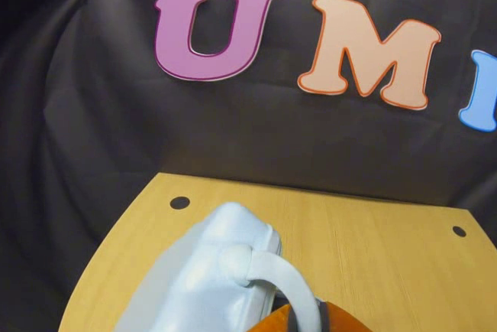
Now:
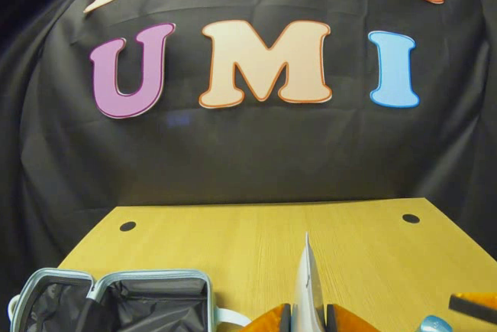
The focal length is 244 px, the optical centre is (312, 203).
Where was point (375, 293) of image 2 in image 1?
[428, 320]
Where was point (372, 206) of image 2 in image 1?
[420, 211]
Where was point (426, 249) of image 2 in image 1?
[470, 264]
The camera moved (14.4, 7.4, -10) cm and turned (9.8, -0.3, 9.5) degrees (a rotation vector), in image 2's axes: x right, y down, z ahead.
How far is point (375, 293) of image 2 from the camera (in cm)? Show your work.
Match in image 1: (428, 320)
Lens distortion: too large to triangulate
Depth ≈ 42.8 cm
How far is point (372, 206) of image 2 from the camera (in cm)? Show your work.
Match in image 1: (420, 211)
Lens distortion: too large to triangulate
Depth ≈ 76.3 cm
